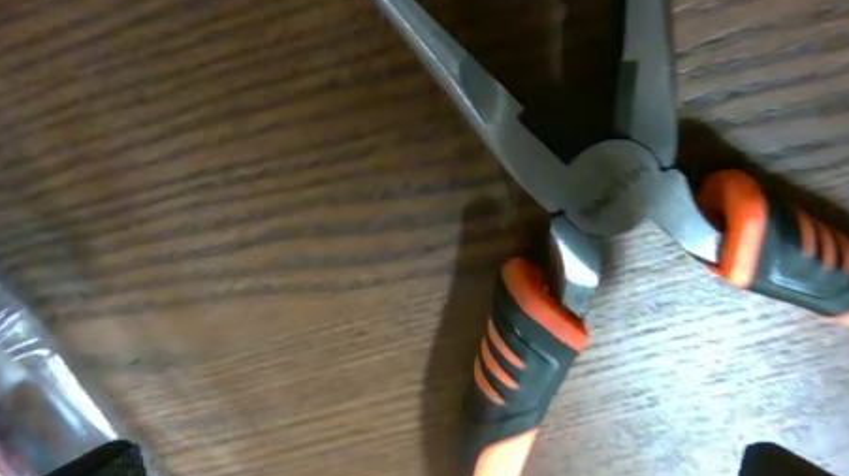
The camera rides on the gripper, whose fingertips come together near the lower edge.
how much to nudge the hand left or right for the pliers seen at (748, 232)
[mm] Digits only. Positive means right. Answer: +49
Current distance from fingertips to the handle seen at (789, 258) in mm? Digits only. Answer: 65
The pliers seen at (748, 232) — how far ahead of the fingertips along the approach axis in mm? Digits only. Answer: 17
